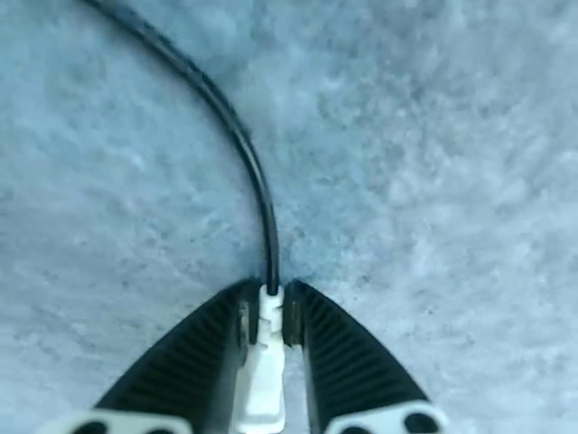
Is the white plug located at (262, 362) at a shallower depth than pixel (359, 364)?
No.
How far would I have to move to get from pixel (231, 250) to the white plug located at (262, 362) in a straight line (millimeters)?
35 millimeters.
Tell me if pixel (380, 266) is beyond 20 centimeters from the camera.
No.
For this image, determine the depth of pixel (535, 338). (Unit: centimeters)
13.8 centimeters.
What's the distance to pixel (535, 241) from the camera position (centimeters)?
11.8 centimeters.
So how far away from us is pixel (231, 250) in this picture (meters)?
0.124 meters.
